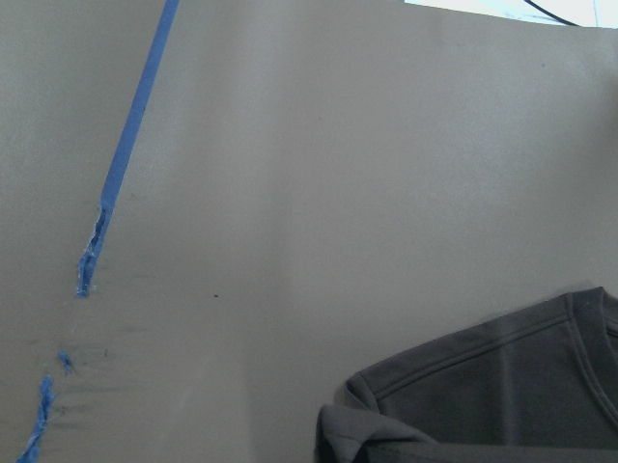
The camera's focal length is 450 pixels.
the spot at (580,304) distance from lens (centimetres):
27
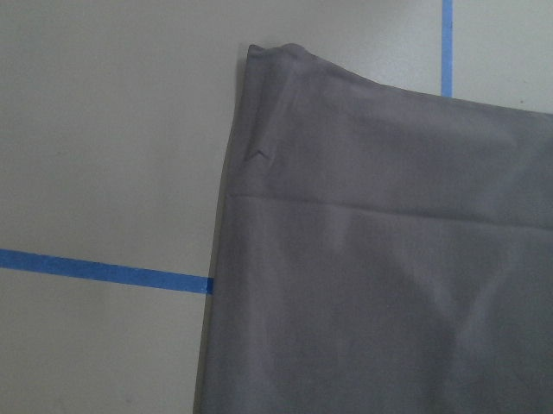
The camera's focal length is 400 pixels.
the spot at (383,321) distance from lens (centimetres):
26
